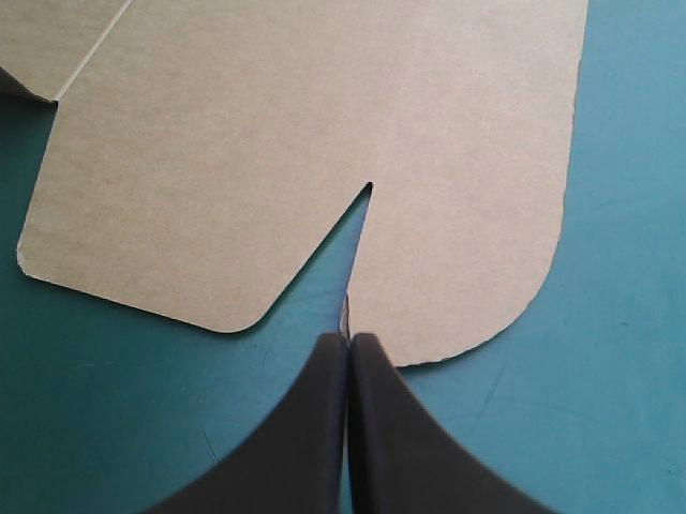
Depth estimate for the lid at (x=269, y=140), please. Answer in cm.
The lid at (x=269, y=140) sits about 28.2 cm away.
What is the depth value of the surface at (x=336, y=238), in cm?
Its depth is about 26.0 cm.
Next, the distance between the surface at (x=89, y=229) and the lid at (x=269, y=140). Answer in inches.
3.9 in or so.
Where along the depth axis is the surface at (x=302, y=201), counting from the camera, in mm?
About 267 mm.
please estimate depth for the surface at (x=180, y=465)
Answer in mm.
That's 211 mm.
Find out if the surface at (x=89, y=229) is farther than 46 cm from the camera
no
